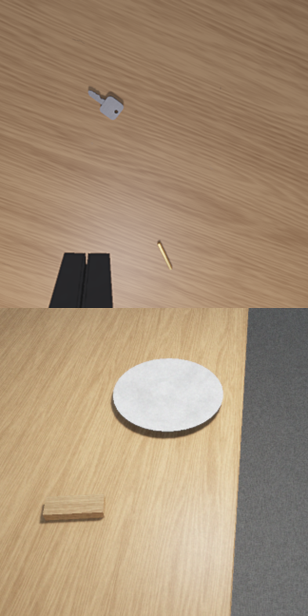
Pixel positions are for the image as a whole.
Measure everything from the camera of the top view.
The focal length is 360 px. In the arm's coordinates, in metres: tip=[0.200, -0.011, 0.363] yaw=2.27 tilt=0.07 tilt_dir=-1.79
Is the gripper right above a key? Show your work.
Key: pixel (107, 105)
Spot straight below the gripper: (120, 84)
Offset right in the image ≈ -0.012 m
Offset up in the image ≈ -0.021 m
Image right, in the arm's axes = (cos(yaw), sin(yaw)) = (cos(2.27), sin(2.27)) = (-0.644, 0.765)
Image up, in the arm's axes = (-sin(yaw), cos(yaw)) = (-0.765, -0.644)
Move = offset right × image right + offset up × image up = -0.012 × (-0.644, 0.765) + (-0.021) × (-0.765, -0.644) = (0.024, 0.004) m
Goal = tip + move = (0.200, -0.011) + (0.024, 0.004) = (0.224, -0.007) m
Length of the move = √(0.024² + 0.004²) = 0.024 m
Lined up (within 0.02 m)? 0.024 ≥ 0.02, so no
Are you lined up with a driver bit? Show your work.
Driver bit: pixel (164, 255)
Spot straight below the gripper: (120, 84)
Offset right in the image ≈ 0.059 m
Offset up in the image ≈ -0.208 m
Image right, in the arm's axes = (cos(yaw), sin(yaw)) = (cos(2.27), sin(2.27)) = (-0.644, 0.765)
Image up, in the arm's axes = (-sin(yaw), cos(yaw)) = (-0.765, -0.644)
Move = offset right × image right + offset up × image up = 0.059 × (-0.644, 0.765) + (-0.208) × (-0.765, -0.644) = (0.121, 0.179) m
Goal = tip + move = (0.200, -0.011) + (0.121, 0.179) = (0.321, 0.168) m
Length of the move = √(0.121² + 0.179²) = 0.216 m
Lined up (within 0.02 m)? 0.216 ≥ 0.02, so no
